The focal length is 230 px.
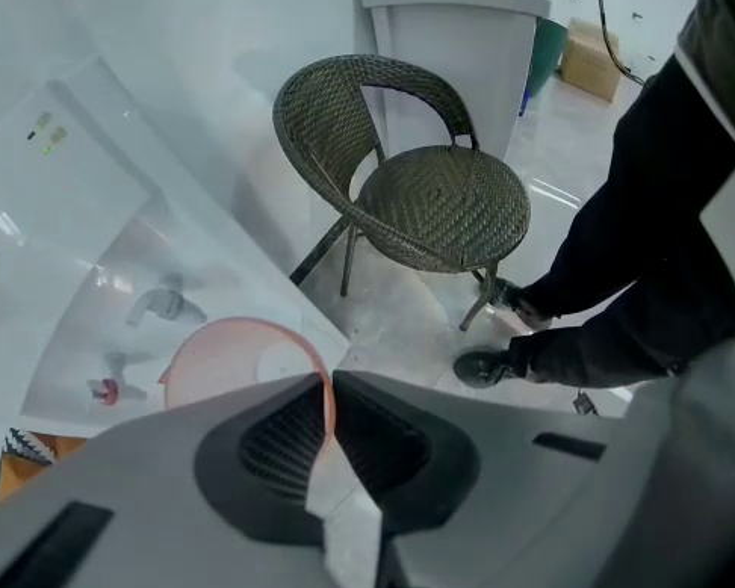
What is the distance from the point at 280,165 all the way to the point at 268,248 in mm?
258

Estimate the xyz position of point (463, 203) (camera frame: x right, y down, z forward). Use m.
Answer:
(0.231, -0.206, 0.501)

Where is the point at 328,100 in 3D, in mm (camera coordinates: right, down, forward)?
(-70, -427, 392)

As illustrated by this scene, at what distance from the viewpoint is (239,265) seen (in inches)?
8.40

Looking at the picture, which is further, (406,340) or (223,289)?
(406,340)

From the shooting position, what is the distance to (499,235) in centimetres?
45.2

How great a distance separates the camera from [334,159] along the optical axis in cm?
44.2

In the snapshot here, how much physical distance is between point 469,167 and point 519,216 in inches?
7.61

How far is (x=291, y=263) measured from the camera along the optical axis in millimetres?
788

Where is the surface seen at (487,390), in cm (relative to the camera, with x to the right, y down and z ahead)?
(38.9, 31.4, 70.1)

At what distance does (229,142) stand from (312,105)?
19.8 centimetres

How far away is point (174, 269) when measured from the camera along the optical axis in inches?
6.71

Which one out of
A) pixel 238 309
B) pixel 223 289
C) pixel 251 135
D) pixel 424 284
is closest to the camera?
pixel 223 289

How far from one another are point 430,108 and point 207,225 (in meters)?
0.819

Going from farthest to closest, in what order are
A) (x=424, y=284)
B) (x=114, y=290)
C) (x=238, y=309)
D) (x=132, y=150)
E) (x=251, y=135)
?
(x=424, y=284)
(x=251, y=135)
(x=238, y=309)
(x=114, y=290)
(x=132, y=150)

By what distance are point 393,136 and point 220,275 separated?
2.910 feet

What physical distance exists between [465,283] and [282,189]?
70.4cm

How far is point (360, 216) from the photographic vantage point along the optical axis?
28.4 centimetres

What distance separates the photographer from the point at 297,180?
23.27 inches

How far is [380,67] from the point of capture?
0.412m

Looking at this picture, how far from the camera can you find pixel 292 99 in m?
0.314
